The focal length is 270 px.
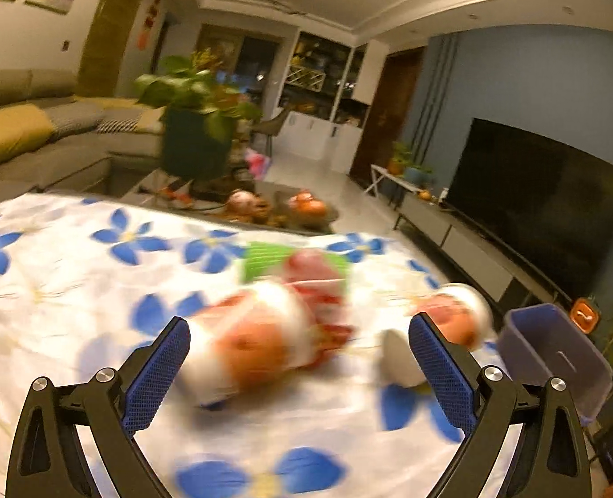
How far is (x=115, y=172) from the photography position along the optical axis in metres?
1.195

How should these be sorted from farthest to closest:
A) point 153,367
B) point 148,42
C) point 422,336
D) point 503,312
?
point 148,42 → point 503,312 → point 422,336 → point 153,367

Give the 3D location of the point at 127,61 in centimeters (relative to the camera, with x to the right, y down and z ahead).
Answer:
(-222.4, -234.4, 222.0)

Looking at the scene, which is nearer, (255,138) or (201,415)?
(201,415)

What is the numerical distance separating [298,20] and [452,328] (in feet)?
17.029

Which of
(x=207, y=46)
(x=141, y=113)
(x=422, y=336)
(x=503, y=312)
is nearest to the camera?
(x=422, y=336)

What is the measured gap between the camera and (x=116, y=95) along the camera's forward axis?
7.631ft

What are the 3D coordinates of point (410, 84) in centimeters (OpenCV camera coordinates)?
(142.1, -220.5, 297.9)

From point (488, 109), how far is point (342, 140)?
2705 mm

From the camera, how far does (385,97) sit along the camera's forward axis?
141.72 inches

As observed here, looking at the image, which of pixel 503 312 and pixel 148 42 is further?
pixel 148 42

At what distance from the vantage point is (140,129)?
1.476m

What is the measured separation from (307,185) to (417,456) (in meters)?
2.975

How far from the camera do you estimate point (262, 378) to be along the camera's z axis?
0.148m

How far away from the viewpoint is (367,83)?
377.0cm

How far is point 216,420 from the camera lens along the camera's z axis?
0.141m

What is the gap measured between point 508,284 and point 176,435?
166.2 centimetres

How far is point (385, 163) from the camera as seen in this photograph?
346.4cm

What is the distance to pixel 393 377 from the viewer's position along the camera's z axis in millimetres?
199

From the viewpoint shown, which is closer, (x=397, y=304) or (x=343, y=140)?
(x=397, y=304)

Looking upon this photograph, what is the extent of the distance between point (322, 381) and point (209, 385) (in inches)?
3.68

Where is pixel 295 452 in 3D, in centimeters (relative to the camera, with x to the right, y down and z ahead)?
(-0.6, 12.9, 13.7)

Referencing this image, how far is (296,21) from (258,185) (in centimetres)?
442.3
